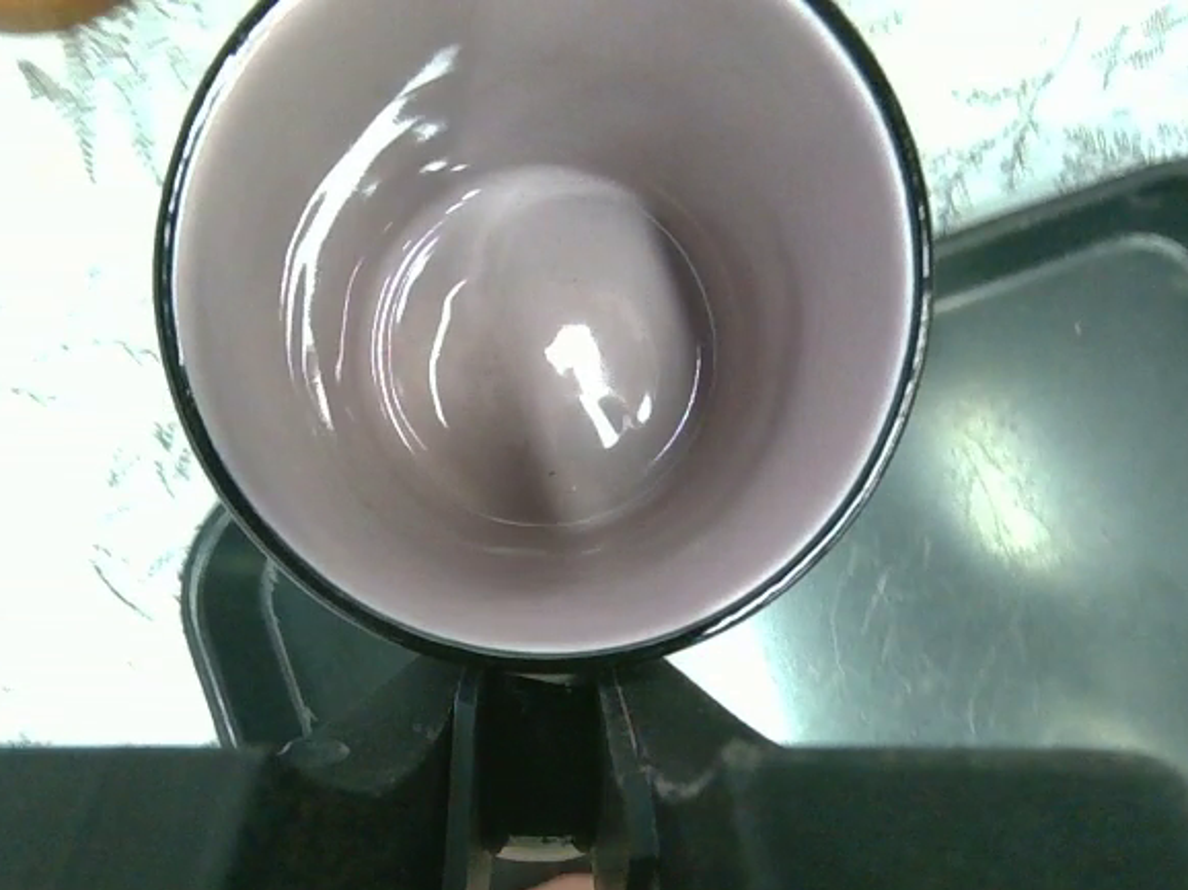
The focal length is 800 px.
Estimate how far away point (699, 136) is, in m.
0.108
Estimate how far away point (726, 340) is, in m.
0.124
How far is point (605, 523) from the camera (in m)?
0.127
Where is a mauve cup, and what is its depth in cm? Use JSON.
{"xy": [541, 292], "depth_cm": 12.4}
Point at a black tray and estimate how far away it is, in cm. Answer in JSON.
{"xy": [1016, 597], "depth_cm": 24.6}
